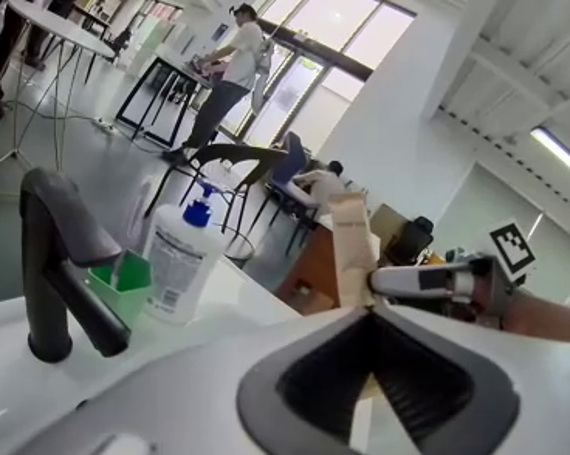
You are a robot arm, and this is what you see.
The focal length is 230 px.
Please compute the straight-line distance between the spot at pixel (319, 127) and the packet @ (352, 248). Tell me briefly. Answer: Roughly 4.13 meters in a straight line.
Is the spot at pixel (403, 50) nearer the camera than the packet @ (352, 248) is? True or false? Answer: false
At what distance from the camera does the spot at pixel (319, 127) appear? Tell me briefly. Answer: 3.93 meters.
